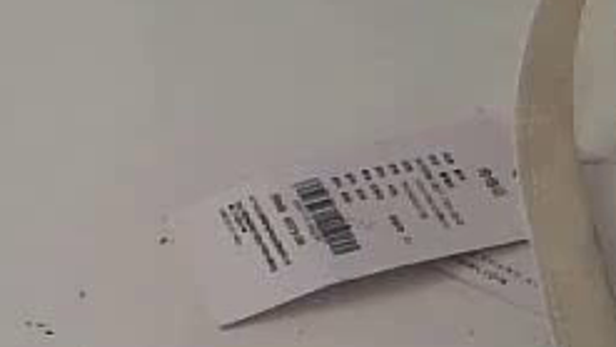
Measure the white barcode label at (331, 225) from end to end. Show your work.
Physical size ~ 10.1 cm
Opposite edges: (196, 264), (515, 173)
Size in the image = sqrt((515 - 196)**2 + (264 - 173)**2) = 332 px
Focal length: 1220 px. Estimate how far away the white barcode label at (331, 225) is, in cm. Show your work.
Depth = focal length * physical size / size in the image = 1220 * 10.1 / 332 = 37.1 cm
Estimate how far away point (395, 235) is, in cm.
34.6
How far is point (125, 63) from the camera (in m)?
0.42
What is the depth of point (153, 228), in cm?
35.4
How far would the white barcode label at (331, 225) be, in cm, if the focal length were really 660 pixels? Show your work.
Depth = focal length * physical size / size in the image = 660 * 10.1 / 332 = 20.1 cm
